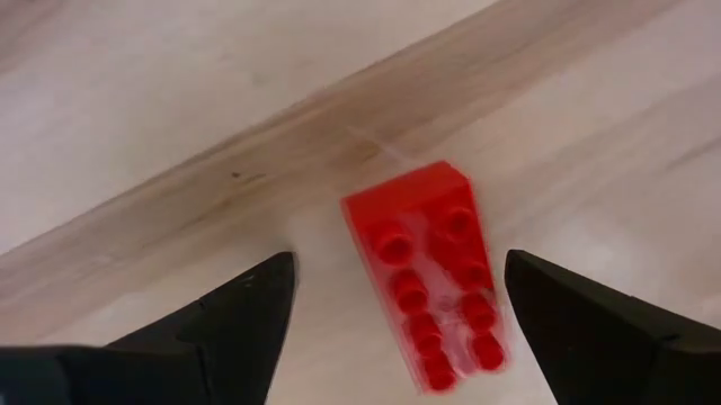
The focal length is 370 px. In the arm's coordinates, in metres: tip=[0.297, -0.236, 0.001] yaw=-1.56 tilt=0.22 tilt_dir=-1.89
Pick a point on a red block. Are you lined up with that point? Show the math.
Red block: at (428, 270)
Spot straight below the gripper: (397, 269)
Error right in the picture ≈ 0.004 m
Error up in the picture ≈ 0.008 m
Picture right, in the arm's axes = (cos(yaw), sin(yaw)) = (cos(-1.56), sin(-1.56)) = (0.011, -1.000)
Picture up, in the arm's axes = (-sin(yaw), cos(yaw)) = (1.000, 0.011)
Move = error right * picture right + error up * picture up = 0.004 * (0.011, -1.000) + 0.008 * (1.000, 0.011) = (0.008, -0.004) m
New position = tip + move = (0.297, -0.236) + (0.008, -0.004) = (0.305, -0.240) m
Length of the move = sqrt(0.008^2 + (-0.004)^2) = 0.009 m
Lined up (within 0.02 m)? 0.009 < 0.02, so yes
